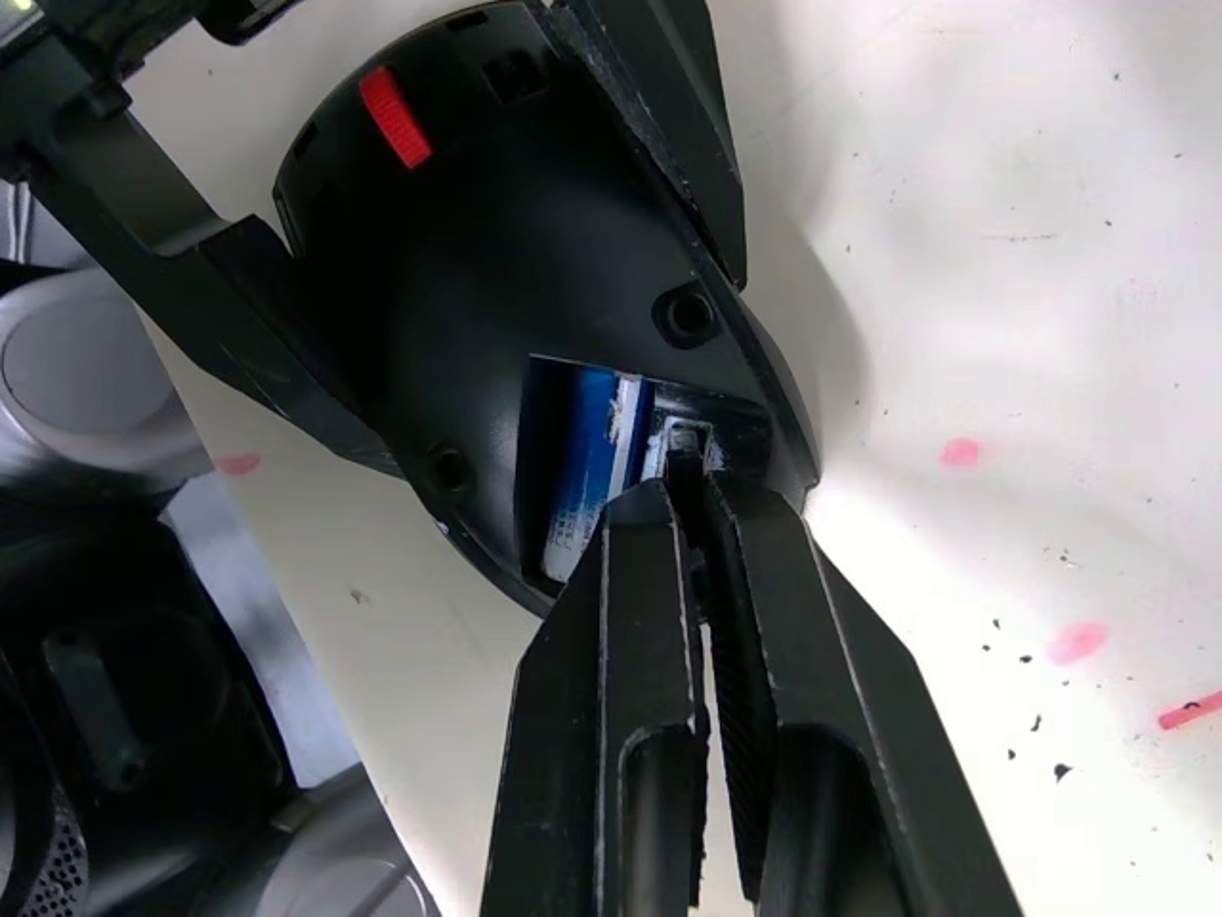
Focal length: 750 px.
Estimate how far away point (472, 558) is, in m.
0.119
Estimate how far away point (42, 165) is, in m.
0.099
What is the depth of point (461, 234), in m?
0.112
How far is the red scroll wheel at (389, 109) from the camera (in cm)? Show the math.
True size: about 1.6 cm
Edges: (370, 73), (418, 164)
Size in the image = sqrt((418 - 370)^2 + (164 - 73)^2) = 103 px
Distance from the camera = focal length * true size / size in the image = 750 * 1.6 / 103 = 11.7 cm
